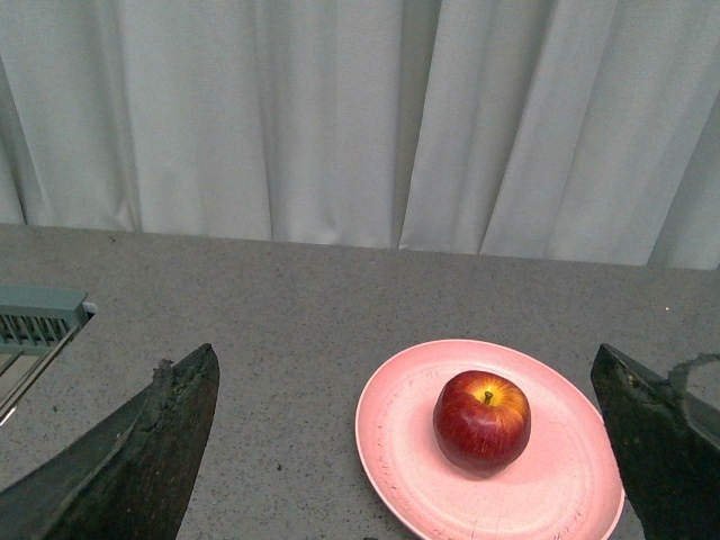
Comparing the surface at 552,75 with the surface at 383,428, the object at greater depth is the surface at 552,75.
The surface at 458,106 has a depth from the camera of 58.5 cm.
The scene depth at the surface at 331,255 is 69.3 cm.
The depth of the surface at 581,194 is 65.3 cm.
